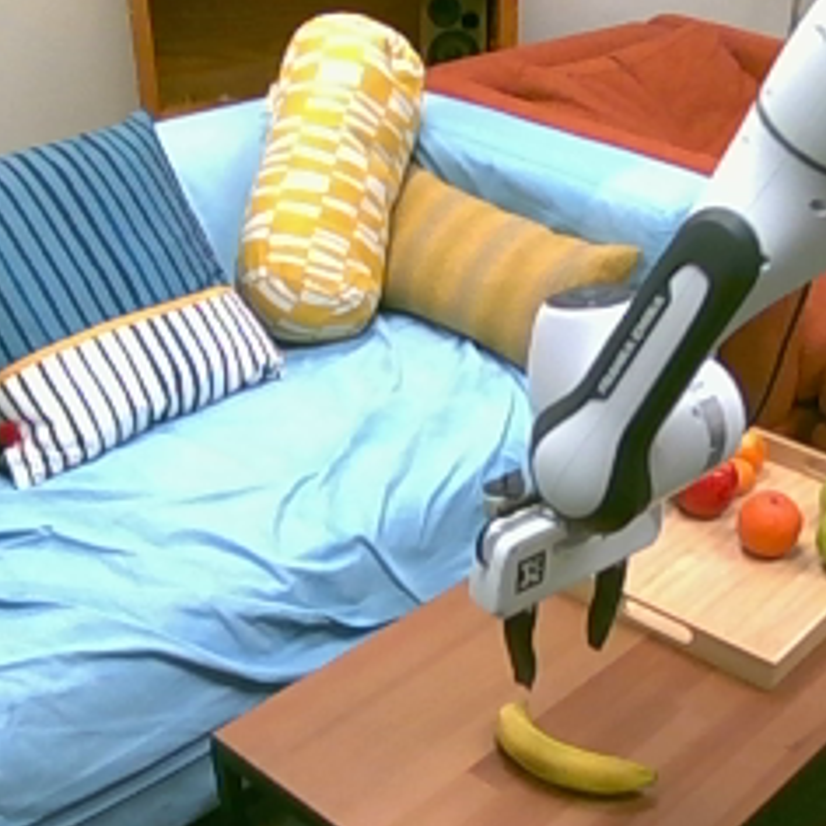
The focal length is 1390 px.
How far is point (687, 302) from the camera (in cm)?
86.7
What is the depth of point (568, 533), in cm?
113.6
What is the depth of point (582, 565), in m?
1.163
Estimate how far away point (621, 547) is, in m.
1.191
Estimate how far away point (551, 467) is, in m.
0.962
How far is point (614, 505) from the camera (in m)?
0.955
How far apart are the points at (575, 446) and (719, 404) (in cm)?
12.8
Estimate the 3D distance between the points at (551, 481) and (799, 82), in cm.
30.6
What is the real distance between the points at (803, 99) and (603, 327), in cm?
25.6
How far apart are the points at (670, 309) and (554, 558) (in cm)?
30.5
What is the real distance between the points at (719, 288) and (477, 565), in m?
0.345
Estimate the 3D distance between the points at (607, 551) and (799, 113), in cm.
45.1
